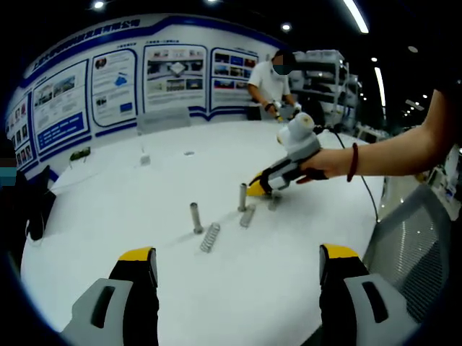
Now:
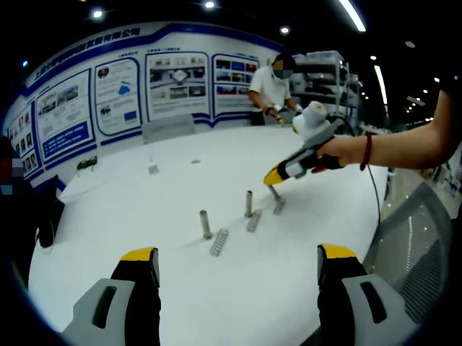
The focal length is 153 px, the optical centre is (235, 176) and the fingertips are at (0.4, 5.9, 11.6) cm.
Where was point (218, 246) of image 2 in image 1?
[209, 242]
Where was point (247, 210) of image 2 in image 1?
[240, 203]
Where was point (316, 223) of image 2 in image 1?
[312, 221]
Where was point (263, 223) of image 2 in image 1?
[257, 218]
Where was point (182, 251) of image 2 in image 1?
[173, 246]
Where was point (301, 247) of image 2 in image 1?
[297, 245]
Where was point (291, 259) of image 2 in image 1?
[287, 257]
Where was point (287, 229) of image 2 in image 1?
[282, 226]
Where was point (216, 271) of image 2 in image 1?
[209, 267]
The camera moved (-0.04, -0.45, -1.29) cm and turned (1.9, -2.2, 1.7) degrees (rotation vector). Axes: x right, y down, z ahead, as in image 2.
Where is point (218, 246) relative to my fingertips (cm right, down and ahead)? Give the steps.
In image 1: (209, 242)
Lens distortion: small
Corrected for the turn = (209, 242) rotated by (-1.9, 2.2, -1.7) degrees = (217, 248)
Disparity in y = 248 - 246 = 2 px, too small to triangulate
Depth by eye ~ 23.6 cm
Right of the camera ~ -2.7 cm
Down from the camera ~ 11.7 cm
Offset = (right, down, depth) - fingertips = (-2.7, 11.7, 23.6) - (0.4, 5.9, 11.6) = (-3.1, 5.8, 12.0) cm
Would the fingertips close on that exact spot? no
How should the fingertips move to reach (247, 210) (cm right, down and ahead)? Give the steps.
In image 1: (240, 203)
Lens distortion: small
Corrected for the turn = (240, 203) rotated by (-1.9, 2.2, -1.7) degrees = (247, 208)
Disparity in y = 208 - 210 = -2 px, too small to triangulate
Depth by eye ~ 30.0 cm
Right of the camera = (x - centre x) * depth / focal length = (247 - 235) * 30.0 / 153 = 2.4 cm
Down from the camera = (y - centre y) * depth / focal length = (210 - 176) * 30.0 / 153 = 6.7 cm
Offset = (right, down, depth) - fingertips = (2.4, 6.7, 30.0) - (0.4, 5.9, 11.6) = (2.0, 0.8, 18.4) cm
Would the fingertips close on that exact spot? no
